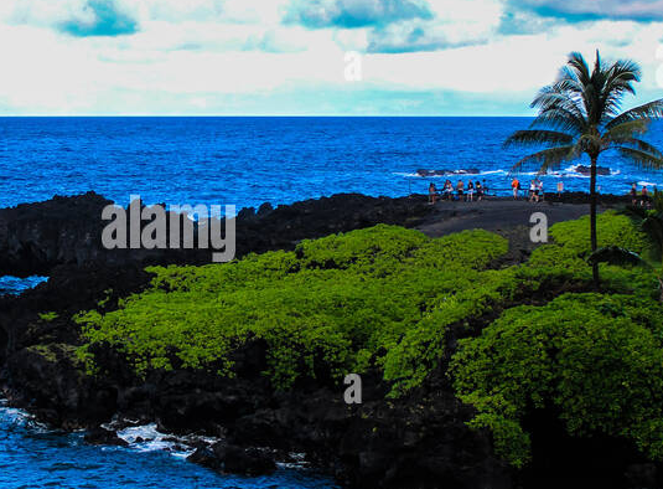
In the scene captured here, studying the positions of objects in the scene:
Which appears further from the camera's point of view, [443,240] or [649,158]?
[443,240]

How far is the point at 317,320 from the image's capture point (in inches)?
2172

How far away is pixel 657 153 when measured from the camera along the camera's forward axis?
5342 cm

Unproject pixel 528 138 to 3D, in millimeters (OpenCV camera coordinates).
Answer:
(7994, -4334, 53469)

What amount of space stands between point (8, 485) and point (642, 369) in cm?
2304

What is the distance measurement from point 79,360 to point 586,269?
23.4m

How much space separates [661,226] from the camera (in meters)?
54.5

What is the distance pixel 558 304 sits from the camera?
4947cm

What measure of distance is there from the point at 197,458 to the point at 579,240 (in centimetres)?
2771

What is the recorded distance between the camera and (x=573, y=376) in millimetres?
45266

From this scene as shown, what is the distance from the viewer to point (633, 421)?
149ft

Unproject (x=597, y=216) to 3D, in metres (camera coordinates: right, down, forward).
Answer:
(15.37, -1.58, 76.22)

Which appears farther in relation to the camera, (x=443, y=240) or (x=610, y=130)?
(x=443, y=240)

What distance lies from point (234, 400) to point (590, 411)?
14232 millimetres

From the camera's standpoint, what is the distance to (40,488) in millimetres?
44462

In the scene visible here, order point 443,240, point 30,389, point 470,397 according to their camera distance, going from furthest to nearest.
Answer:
point 443,240
point 30,389
point 470,397

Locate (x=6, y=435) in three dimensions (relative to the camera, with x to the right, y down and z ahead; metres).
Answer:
(-13.63, 8.02, 51.59)

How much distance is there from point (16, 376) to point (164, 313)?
7445mm

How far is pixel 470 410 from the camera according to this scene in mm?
44158

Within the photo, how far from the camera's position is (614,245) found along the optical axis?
63.1 meters

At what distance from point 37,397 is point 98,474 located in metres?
9.35

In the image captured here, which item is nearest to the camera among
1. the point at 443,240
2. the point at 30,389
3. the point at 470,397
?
the point at 470,397

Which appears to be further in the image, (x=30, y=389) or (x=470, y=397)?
(x=30, y=389)
